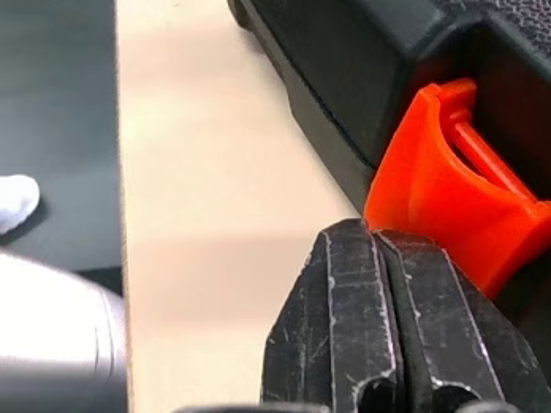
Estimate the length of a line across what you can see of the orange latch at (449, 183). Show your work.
Actual span ≈ 3.0 cm
Opposite edges: (397, 129), (525, 262)
Span in pixels = √((525 - 397)² + (262 - 129)²) = 185 px
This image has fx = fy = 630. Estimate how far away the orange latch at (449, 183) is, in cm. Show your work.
Distance from the camera = focal length × actual span / span in pixels = 630 × 3.0 / 185 = 10.2 cm
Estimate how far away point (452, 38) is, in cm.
10.5
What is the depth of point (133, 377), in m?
0.12
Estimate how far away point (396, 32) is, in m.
0.11
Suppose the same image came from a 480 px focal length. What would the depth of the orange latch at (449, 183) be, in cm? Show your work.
Distance from the camera = focal length × actual span / span in pixels = 480 × 3.0 / 185 = 7.8 cm
